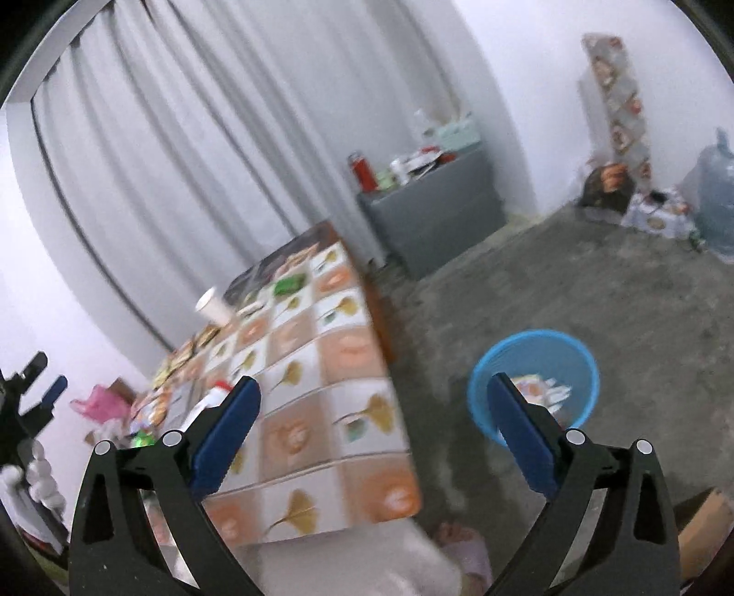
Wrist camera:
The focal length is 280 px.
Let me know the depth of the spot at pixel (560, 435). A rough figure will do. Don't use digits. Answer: six centimetres
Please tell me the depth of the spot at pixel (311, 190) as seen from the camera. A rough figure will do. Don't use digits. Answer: one hundred thirteen centimetres
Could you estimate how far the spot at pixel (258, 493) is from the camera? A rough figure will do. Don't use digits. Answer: twenty-four centimetres
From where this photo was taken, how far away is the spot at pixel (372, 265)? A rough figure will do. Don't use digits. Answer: one hundred forty-seven centimetres
